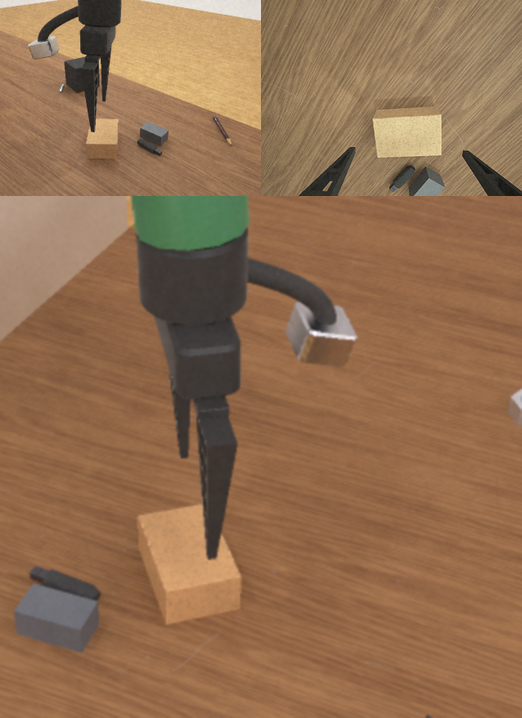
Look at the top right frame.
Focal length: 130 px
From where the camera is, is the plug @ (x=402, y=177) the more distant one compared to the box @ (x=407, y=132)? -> Yes.
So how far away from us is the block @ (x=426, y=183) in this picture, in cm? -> 18.0 centimetres.
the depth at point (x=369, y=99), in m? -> 0.179 metres.
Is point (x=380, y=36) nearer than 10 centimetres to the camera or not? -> No.
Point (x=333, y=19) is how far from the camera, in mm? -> 158 millimetres.
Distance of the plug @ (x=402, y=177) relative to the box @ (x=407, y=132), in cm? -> 8.8 centimetres.
